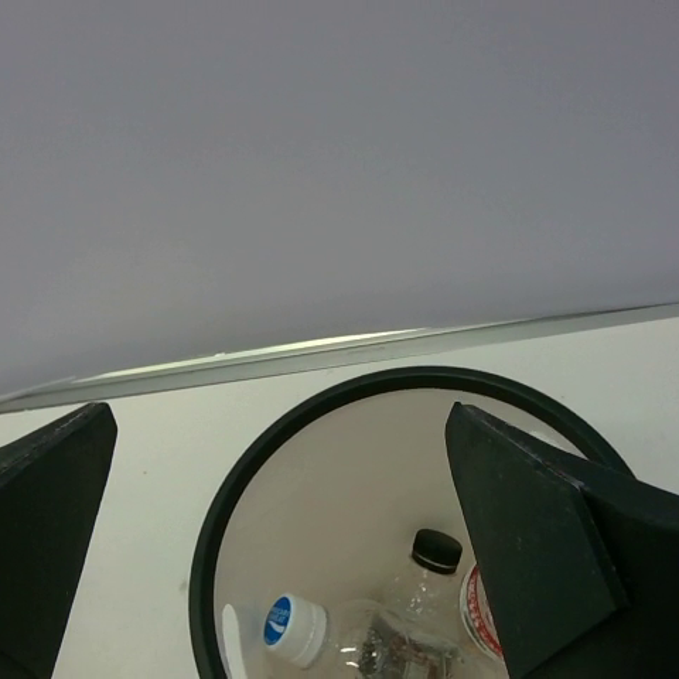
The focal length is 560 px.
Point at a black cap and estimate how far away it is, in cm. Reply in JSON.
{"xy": [437, 550], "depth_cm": 36.4}
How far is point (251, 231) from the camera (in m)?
0.590
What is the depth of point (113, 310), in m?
0.709
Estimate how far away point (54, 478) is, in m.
0.113
